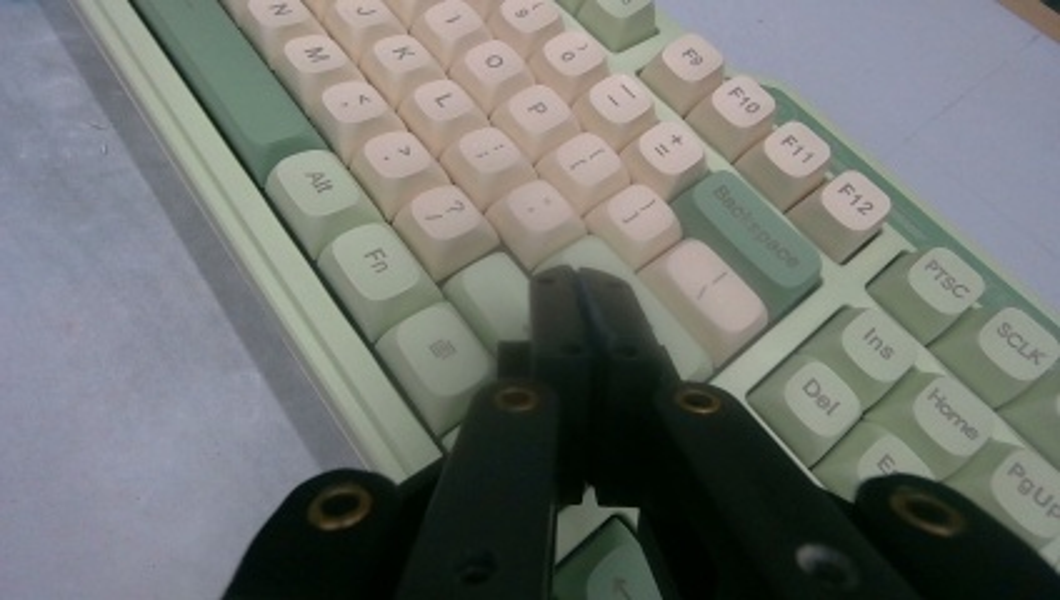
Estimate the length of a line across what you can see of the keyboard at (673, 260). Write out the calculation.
Real size ≈ 20.8 cm
Edge pixels: (198, 196), (1048, 311)
Size in the image = √((1048 - 198)² + (311 - 196)²) = 858 px
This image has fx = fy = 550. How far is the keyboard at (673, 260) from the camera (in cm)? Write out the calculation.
Depth = focal length · real size / size in the image = 550 · 20.8 / 858 = 13.3 cm
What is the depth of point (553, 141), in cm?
13.5
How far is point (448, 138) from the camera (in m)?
0.130
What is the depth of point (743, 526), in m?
0.052
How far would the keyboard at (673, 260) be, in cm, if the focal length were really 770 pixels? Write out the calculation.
Depth = focal length · real size / size in the image = 770 · 20.8 / 858 = 18.7 cm
